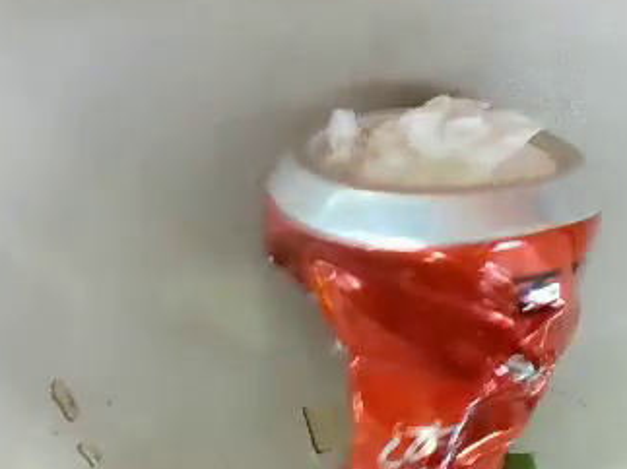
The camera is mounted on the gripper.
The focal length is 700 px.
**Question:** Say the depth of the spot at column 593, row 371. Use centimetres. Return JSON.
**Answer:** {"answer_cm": 14.7}

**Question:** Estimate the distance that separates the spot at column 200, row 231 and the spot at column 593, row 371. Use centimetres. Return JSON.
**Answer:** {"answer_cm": 9.1}

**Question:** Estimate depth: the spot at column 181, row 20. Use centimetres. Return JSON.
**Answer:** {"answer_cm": 13.0}

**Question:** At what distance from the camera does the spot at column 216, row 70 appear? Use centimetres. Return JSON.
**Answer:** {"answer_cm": 13.2}

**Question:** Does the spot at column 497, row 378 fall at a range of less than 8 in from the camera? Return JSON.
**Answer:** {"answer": true}

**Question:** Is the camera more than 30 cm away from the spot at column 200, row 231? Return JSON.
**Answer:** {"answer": false}

